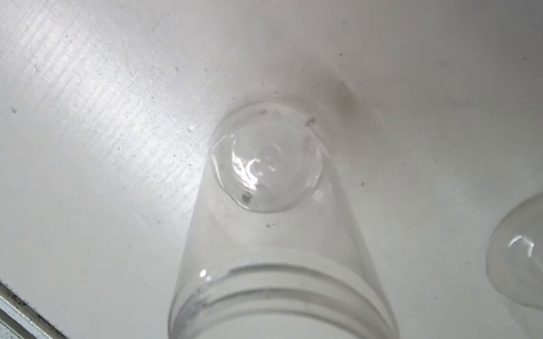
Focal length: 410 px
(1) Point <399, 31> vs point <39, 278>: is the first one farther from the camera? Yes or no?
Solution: no
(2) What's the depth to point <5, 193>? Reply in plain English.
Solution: Maybe 193mm.
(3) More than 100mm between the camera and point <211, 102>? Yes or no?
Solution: yes
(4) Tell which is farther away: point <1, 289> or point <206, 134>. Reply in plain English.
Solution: Point <1, 289> sits farther back.
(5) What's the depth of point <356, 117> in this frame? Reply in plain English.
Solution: Somewhere near 192mm.
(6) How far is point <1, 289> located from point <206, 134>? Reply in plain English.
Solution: That's roughly 160mm.
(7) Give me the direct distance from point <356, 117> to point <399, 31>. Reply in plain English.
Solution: They're about 35mm apart.
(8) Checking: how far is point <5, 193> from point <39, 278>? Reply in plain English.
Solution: ~54mm
